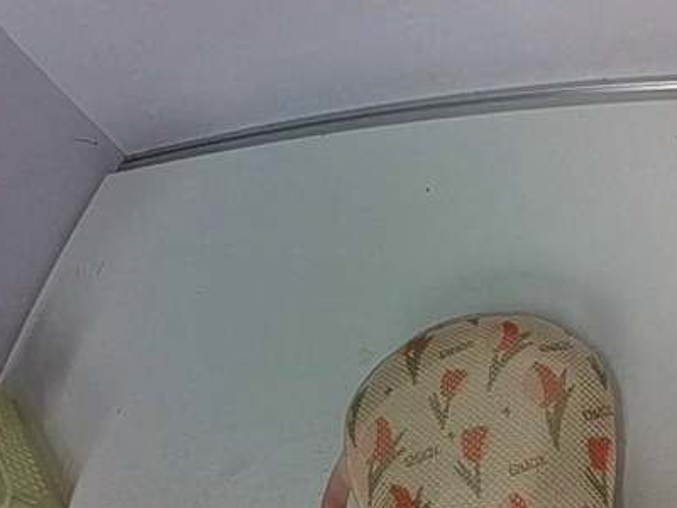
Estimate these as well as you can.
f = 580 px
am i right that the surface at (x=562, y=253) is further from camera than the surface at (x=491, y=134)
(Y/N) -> N.
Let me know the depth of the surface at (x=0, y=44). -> The camera is separated from the surface at (x=0, y=44) by 80.1 cm.
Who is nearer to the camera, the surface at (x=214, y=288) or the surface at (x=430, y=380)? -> Between the surface at (x=214, y=288) and the surface at (x=430, y=380), the one that comes first in depth is the surface at (x=430, y=380).
